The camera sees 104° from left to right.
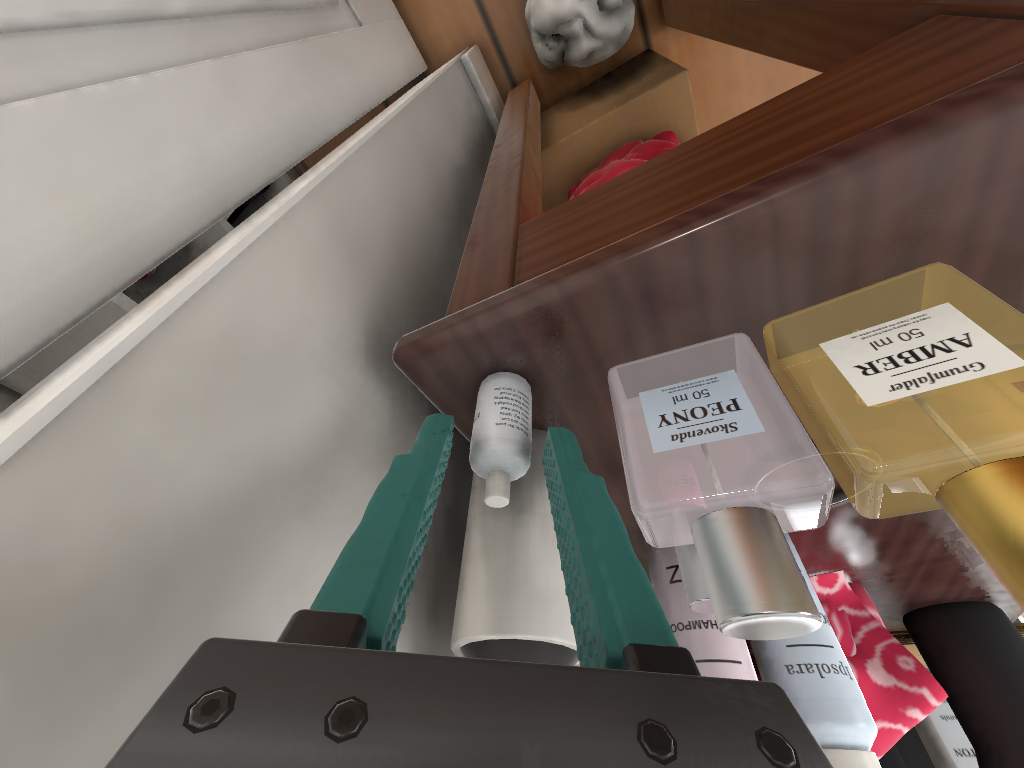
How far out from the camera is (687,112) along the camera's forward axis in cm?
53.7

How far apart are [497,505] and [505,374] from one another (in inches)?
2.40

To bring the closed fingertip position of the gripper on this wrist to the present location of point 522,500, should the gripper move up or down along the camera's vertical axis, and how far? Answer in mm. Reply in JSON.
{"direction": "down", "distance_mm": 32}

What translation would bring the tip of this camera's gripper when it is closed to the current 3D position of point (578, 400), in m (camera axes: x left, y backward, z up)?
(-0.039, -0.036, 0.015)

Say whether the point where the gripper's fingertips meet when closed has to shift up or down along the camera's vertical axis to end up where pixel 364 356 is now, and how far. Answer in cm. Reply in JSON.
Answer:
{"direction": "up", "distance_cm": 3.7}

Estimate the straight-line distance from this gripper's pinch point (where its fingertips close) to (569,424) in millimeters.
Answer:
62

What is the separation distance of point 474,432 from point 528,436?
2.3 cm

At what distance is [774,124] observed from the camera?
199 mm

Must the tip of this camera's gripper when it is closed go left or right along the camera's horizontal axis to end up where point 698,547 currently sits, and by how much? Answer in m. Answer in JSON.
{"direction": "right", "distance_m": 0.065}

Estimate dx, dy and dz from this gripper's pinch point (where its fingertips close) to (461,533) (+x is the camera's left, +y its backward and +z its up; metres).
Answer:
(0.024, -0.068, -0.065)

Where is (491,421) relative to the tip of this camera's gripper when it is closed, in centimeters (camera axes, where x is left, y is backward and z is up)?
(0.3, -0.1, 0.7)

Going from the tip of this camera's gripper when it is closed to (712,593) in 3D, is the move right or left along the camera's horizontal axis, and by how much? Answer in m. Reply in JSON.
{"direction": "right", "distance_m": 0.064}

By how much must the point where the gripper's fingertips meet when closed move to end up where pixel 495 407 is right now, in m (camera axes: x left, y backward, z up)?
(0.002, -0.006, 0.013)

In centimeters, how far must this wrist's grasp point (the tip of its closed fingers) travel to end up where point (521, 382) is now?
3.3

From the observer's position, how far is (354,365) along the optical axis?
0.20 m

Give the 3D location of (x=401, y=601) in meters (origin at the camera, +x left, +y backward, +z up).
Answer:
(0.022, -0.079, -0.043)

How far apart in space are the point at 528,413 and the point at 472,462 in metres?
0.03

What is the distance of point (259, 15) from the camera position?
0.34m

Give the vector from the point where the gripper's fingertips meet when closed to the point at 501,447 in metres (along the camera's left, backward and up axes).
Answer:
(-0.001, 0.008, -0.002)

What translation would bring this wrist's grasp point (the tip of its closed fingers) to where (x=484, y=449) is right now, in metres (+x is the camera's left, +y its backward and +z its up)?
(0.006, 0.007, -0.003)
